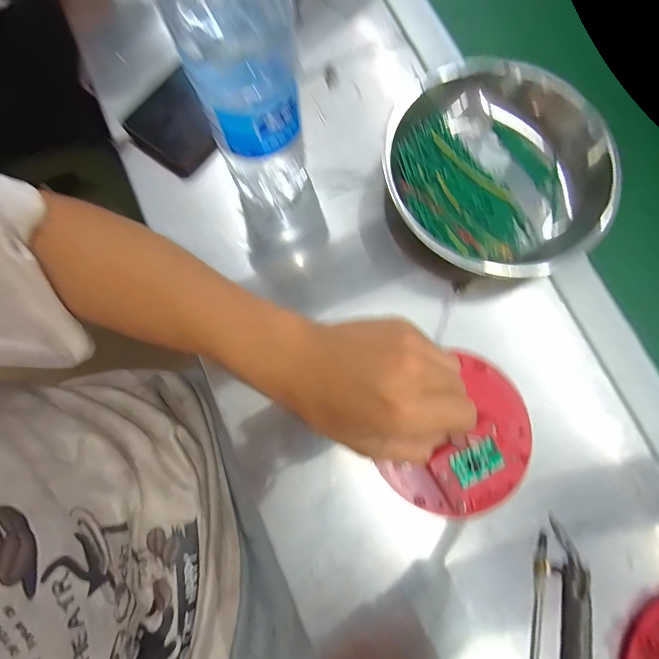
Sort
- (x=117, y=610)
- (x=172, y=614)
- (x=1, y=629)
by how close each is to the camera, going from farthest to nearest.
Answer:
(x=172, y=614), (x=117, y=610), (x=1, y=629)

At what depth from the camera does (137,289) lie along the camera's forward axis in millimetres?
244

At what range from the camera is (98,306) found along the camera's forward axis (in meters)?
0.241

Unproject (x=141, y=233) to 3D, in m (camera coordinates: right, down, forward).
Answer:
(-0.143, -0.073, 0.261)

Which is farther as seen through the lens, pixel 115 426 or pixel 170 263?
pixel 115 426

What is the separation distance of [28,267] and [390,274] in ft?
1.006

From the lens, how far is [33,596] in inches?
7.03

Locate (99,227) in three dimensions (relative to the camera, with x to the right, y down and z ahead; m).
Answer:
(-0.168, -0.075, 0.250)

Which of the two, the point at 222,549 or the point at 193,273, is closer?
the point at 193,273

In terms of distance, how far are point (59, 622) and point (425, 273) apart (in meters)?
0.380

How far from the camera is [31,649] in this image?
0.535 feet

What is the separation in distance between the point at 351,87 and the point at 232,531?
467 mm

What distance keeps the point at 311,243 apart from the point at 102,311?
203mm

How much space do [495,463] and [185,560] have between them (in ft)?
0.879

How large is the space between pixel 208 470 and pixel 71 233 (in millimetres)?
243

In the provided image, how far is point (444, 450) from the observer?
0.243m

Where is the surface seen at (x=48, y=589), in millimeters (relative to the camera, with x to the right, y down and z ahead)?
(-153, 141, 186)

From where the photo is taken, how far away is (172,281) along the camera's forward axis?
0.248 meters

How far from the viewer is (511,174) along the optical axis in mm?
310

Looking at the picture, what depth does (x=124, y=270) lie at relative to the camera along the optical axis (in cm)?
24.4

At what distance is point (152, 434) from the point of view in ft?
1.077

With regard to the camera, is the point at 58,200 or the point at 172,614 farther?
the point at 172,614

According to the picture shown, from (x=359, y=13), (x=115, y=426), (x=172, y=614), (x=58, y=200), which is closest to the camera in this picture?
(x=58, y=200)
